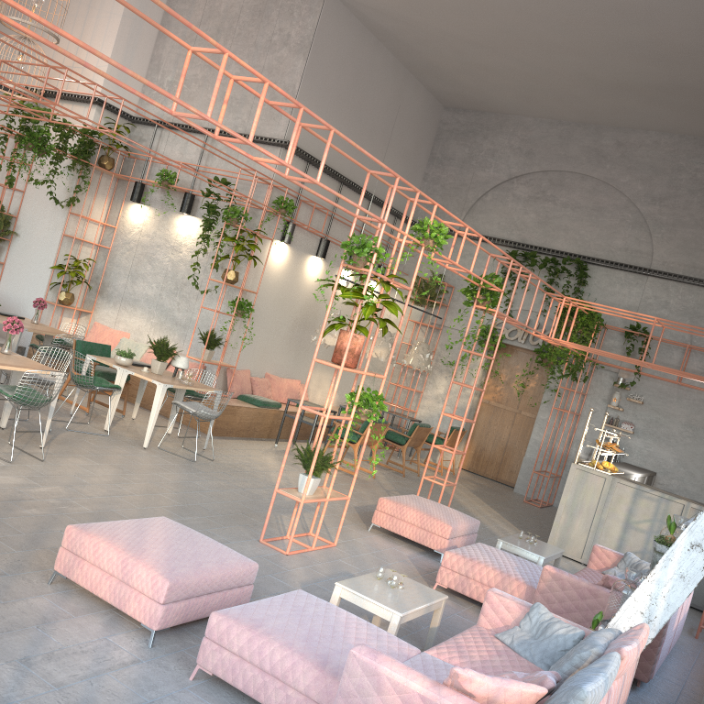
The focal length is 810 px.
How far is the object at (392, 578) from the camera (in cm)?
576.9
